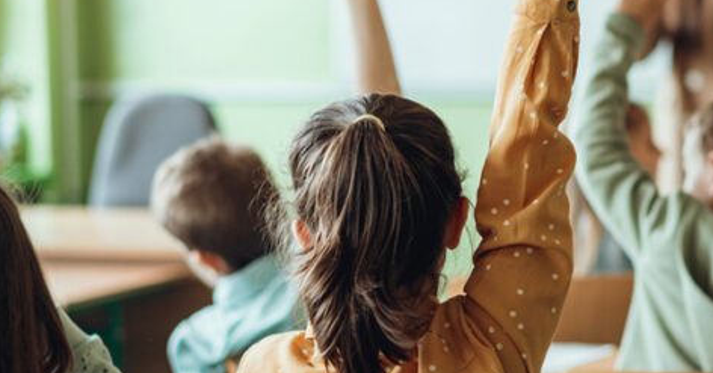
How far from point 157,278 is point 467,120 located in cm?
172

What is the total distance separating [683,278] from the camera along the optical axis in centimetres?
242

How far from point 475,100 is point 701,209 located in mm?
3092

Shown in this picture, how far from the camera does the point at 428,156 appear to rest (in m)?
1.64

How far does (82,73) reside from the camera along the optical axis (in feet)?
19.9

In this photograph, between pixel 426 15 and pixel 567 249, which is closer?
pixel 567 249

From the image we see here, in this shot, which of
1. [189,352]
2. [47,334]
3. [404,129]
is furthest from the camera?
[189,352]

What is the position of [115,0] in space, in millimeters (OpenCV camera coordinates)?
(-812, -627, 5999)

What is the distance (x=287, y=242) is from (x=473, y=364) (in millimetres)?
237

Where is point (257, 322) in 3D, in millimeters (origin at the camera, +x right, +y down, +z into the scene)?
(-157, 216, 2836)

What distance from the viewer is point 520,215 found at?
1.68m

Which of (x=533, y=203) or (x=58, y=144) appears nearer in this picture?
(x=533, y=203)

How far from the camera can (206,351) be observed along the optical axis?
2.92 m

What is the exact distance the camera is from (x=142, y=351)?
425cm

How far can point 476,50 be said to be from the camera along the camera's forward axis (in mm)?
5472

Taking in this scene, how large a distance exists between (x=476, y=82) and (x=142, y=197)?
109cm

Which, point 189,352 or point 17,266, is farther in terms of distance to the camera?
point 189,352

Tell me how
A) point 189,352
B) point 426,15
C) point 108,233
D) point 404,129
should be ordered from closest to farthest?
1. point 404,129
2. point 189,352
3. point 108,233
4. point 426,15

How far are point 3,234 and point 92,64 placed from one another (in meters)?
4.21

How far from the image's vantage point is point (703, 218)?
94.8 inches

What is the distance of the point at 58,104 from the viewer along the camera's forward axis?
6.00m

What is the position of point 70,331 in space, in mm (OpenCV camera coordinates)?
(-326, 165, 2051)

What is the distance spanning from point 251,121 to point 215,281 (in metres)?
2.92
